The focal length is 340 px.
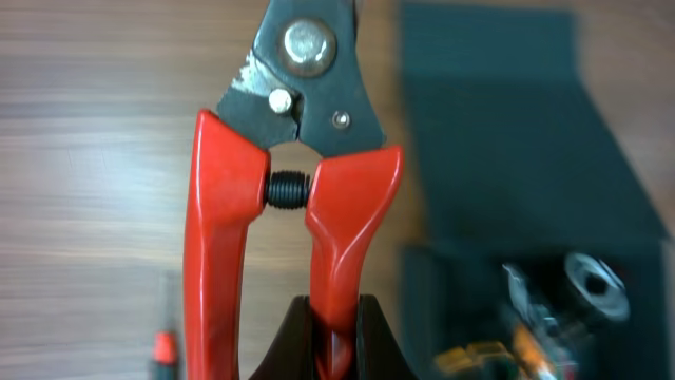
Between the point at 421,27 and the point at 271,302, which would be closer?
the point at 271,302

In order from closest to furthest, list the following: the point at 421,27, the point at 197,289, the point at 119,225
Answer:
the point at 197,289 → the point at 119,225 → the point at 421,27

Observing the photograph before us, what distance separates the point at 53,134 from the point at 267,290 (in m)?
0.234

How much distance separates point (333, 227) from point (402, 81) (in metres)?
0.284

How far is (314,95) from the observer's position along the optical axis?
0.254 ft

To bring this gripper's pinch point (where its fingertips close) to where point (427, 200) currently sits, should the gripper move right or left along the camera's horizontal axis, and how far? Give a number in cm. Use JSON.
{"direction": "right", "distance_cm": 8.6}

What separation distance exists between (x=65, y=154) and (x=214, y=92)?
0.140 m

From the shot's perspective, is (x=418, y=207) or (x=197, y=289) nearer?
(x=197, y=289)

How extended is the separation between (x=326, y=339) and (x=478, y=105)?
1.034 ft

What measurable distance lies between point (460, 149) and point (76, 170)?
351mm

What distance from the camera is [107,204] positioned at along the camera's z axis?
0.983 feet

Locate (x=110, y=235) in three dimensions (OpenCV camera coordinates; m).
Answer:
(-0.201, 0.039, 0.298)

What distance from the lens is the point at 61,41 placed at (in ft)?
1.003

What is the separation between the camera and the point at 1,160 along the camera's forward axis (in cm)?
29.4

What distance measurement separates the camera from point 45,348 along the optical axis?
0.286m

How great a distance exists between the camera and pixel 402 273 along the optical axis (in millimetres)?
319

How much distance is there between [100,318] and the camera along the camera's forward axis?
0.292m

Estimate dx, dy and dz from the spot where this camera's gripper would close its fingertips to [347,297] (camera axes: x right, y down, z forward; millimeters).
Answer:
(3, -8, -13)

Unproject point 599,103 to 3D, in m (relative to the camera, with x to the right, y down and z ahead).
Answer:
(0.271, -0.091, 0.353)

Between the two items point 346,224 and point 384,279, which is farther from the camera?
point 384,279

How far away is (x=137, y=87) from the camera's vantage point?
0.309 m

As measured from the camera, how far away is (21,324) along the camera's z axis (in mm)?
286

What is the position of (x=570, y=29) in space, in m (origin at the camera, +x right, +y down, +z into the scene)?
(0.242, -0.170, 0.355)

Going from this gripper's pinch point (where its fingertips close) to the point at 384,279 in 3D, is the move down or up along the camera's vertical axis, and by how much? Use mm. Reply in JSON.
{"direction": "down", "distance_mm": 48}

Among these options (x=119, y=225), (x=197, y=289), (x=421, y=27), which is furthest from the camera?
(x=421, y=27)

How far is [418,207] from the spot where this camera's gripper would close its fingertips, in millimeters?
244

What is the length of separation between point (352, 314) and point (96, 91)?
1.104ft
